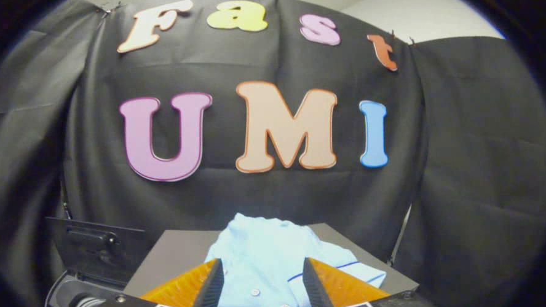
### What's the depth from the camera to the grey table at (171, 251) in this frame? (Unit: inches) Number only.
10.8

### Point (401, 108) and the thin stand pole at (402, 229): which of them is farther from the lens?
thin stand pole at (402, 229)

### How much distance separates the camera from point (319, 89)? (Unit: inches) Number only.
24.9

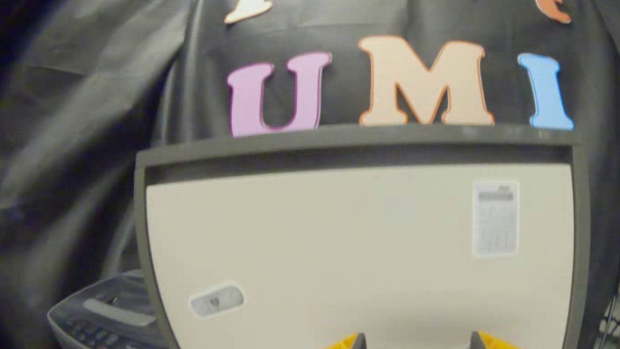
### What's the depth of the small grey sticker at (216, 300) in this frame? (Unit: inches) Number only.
7.9

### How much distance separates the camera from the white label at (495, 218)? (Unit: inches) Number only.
6.7

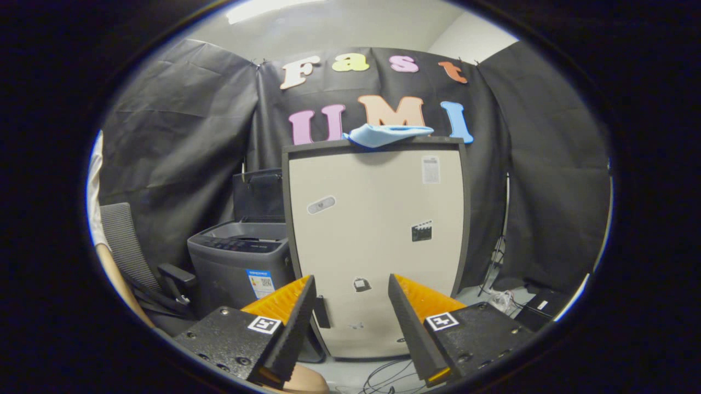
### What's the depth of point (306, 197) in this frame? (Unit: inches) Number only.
12.8

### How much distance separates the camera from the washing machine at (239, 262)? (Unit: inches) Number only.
13.4

